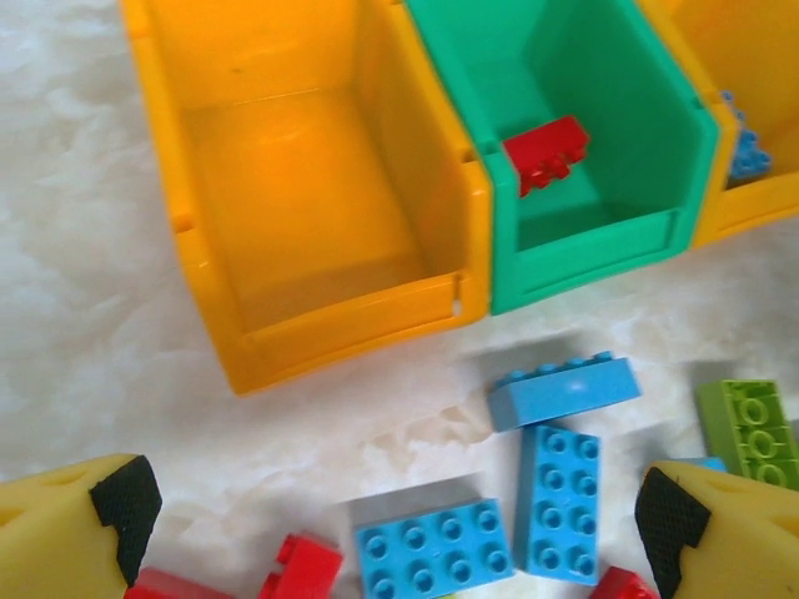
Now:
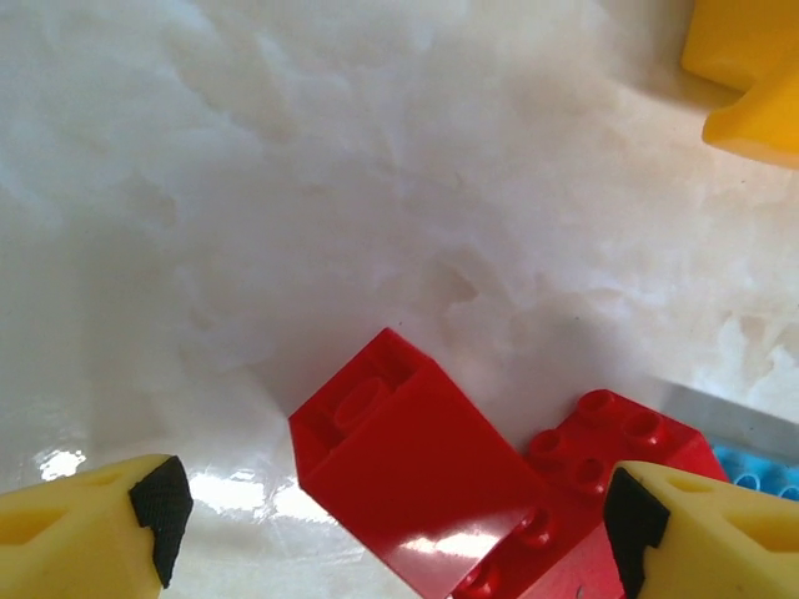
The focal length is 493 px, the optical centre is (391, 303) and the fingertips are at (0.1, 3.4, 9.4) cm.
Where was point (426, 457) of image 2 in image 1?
out of view
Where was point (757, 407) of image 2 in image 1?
[420, 483]
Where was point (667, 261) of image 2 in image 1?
[302, 439]
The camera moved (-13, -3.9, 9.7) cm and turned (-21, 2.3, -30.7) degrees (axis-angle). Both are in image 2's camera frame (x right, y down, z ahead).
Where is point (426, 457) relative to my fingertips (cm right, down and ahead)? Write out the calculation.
In image 1: out of view, so can't triangulate
Estimated depth: about 8.7 cm
Right of the camera = (x - centre x) * depth / focal length = (426 - 391) * 8.7 / 493 = 0.6 cm
Down from the camera = (y - centre y) * depth / focal length = (457 - 303) * 8.7 / 493 = 2.7 cm
From the fingertips = (right, down, depth) - fingertips = (0.6, 2.7, 8.7) - (0.1, 3.4, 9.4) = (0.5, -0.7, -0.7) cm
Would the fingertips close on that exact spot? yes
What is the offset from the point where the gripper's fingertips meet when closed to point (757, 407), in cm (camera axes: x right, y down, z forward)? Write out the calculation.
In image 1: (420, 483)
Lens distortion: small
Without the rotation = (420, 483) rotated by (21, -2.3, 30.7) degrees = (355, 288)
Shift in x = 355 - 757 = -402 px
Pixels from centre = 355 - 391 = -36 px
Depth = (focal length * move right - pixels from centre * move ahead) / shift = (493 * (-13) - (-36) * 9.7) / (-402) = (-6409 - (-349.2)) / (-402) = -6059.8 / (-402) = 15.1 cm
Right of the camera: about 11.4 cm
Down from the camera: about 3.2 cm
From the fingertips = (right, down, depth) - fingertips = (11.4, 3.2, 15.1) - (0.1, 3.4, 9.4) = (11.3, -0.2, 5.7) cm
Would the fingertips close on that exact spot? no
